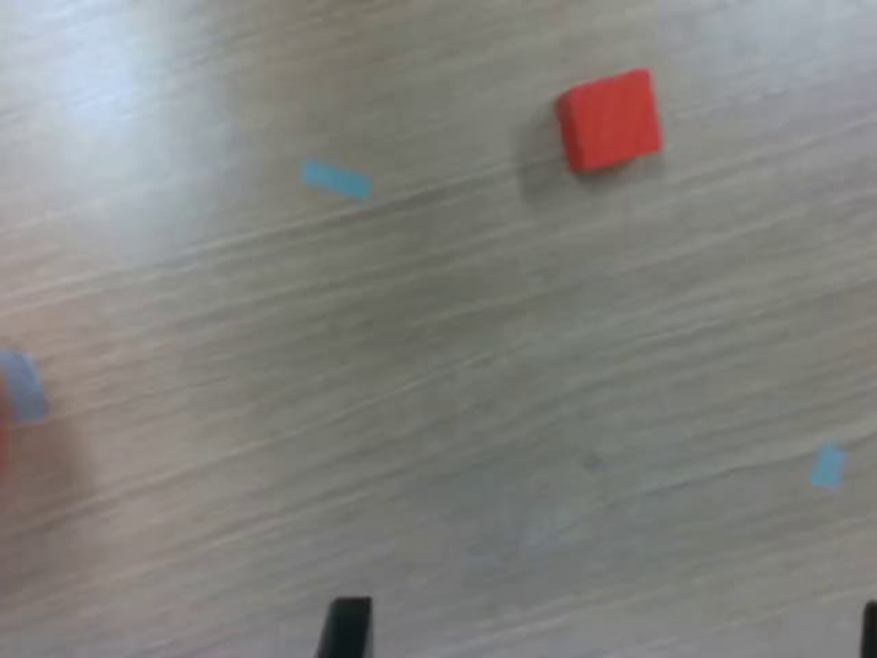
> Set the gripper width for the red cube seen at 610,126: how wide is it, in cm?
3.0 centimetres.
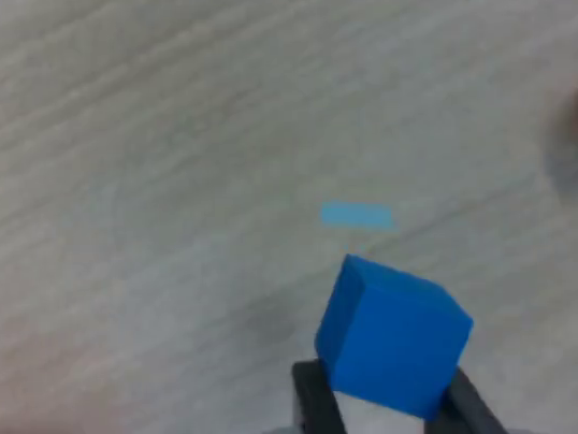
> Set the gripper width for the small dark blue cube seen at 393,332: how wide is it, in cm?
3.1 centimetres.
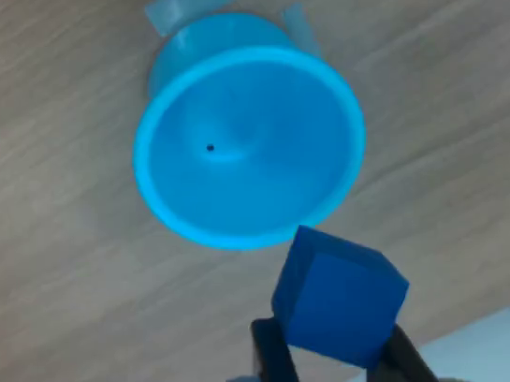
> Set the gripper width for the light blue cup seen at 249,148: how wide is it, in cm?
9.5 centimetres.
